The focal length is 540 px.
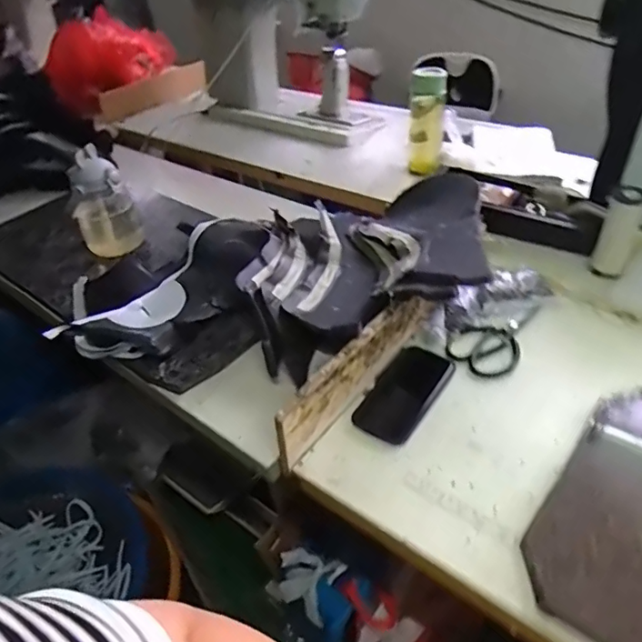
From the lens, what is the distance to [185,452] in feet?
4.578

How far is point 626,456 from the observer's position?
0.642m

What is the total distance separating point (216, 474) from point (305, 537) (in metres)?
0.498

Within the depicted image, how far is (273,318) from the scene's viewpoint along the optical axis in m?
0.798

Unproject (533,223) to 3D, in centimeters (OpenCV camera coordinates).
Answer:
(40.4, -18.6, 102.7)

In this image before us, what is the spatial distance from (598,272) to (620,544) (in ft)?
1.616

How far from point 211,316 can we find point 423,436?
15.82 inches

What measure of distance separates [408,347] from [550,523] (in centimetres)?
32.9

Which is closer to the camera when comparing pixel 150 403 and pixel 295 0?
pixel 150 403

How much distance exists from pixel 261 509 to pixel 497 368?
3.176 ft

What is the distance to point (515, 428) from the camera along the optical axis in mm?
694

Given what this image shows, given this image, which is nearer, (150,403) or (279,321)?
(279,321)

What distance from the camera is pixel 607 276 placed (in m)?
0.904

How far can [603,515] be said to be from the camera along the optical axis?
23.04 inches

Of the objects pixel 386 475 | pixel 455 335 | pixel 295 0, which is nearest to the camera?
pixel 386 475

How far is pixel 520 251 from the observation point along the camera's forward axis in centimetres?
95.0

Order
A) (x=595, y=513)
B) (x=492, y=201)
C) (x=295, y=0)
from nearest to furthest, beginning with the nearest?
1. (x=595, y=513)
2. (x=492, y=201)
3. (x=295, y=0)

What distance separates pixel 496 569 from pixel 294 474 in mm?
255

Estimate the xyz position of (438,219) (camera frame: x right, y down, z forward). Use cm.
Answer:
(21.4, -18.4, 97.8)

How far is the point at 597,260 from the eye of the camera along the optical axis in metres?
0.907

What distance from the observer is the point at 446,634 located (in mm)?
1112

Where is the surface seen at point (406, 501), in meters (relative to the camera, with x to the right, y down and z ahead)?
(0.101, 0.214, 0.638)

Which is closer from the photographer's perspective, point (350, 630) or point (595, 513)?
point (595, 513)
